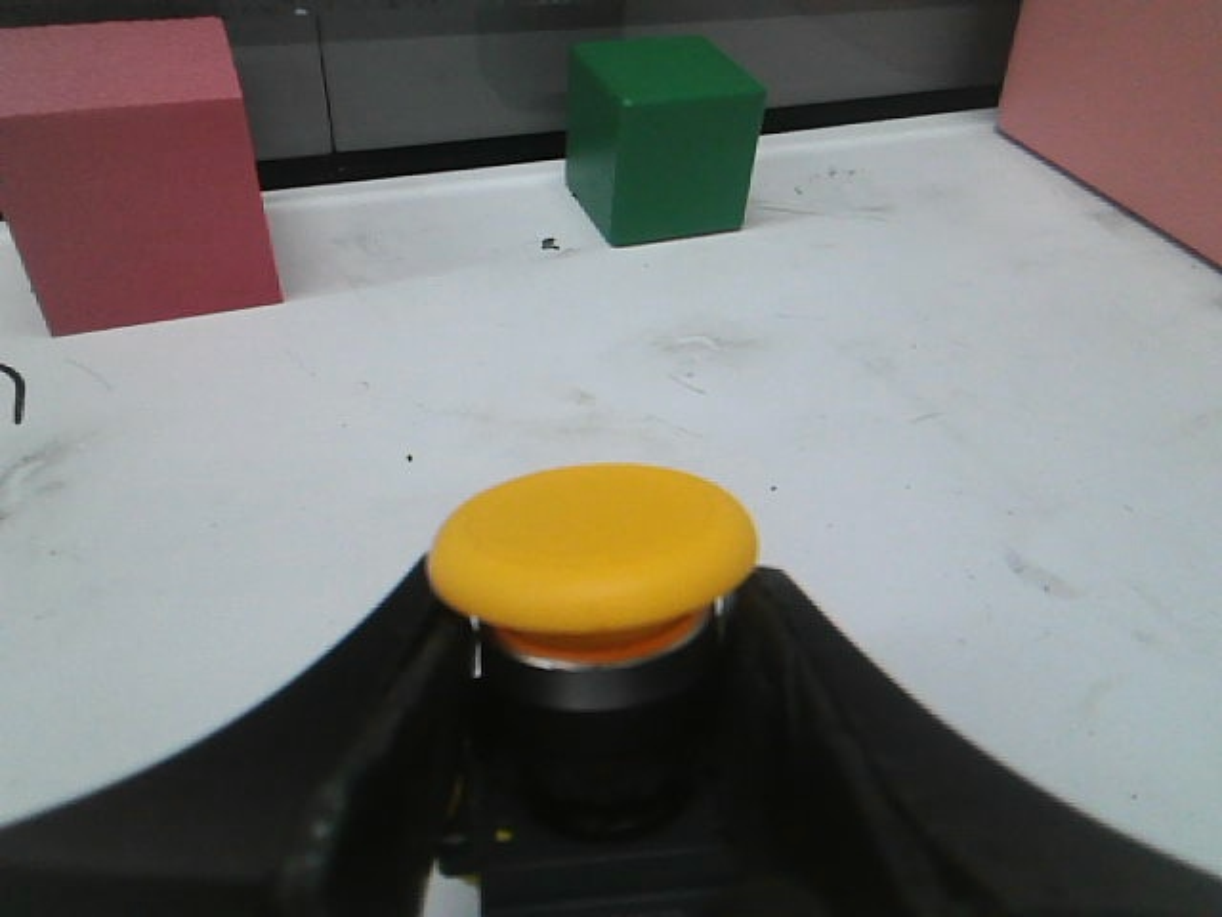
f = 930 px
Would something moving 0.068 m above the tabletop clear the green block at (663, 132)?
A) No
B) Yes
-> B
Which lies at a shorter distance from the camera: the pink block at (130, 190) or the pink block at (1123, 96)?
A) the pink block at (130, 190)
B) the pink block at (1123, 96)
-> A
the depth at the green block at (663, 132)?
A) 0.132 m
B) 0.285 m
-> B
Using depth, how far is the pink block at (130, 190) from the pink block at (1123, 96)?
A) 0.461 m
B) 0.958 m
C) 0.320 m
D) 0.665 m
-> C
